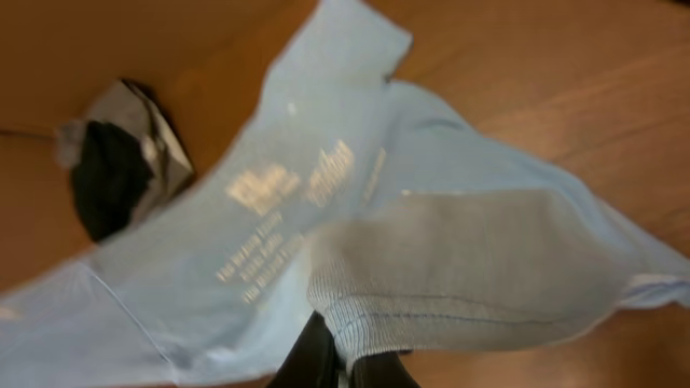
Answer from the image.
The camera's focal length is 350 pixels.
Input: Say which is more distant from the camera: the spot at <108, 218> or the spot at <508, 140>.
Output: spot at <108, 218>
Input: Checking: how far is the spot at <378, 73> from my camera right now? In mm, please. Digits only.
Output: 522
Input: Estimate the camera's range to the spot at <146, 157>. In mm, please. Digits only.
Output: 688
Input: Depth of the spot at <82, 65> from the viewer? In mm, please. Digits only.
Output: 671
Input: Next, the distance between the spot at <108, 218> and the spot at <328, 315>. In mm, please. Digits only.
Output: 742
Input: what depth is the spot at <60, 185> at
In mm, please. Digits only.
Output: 879
Input: Depth reading at the spot at <328, 315>? In mm, please. Digits only.
Output: 81
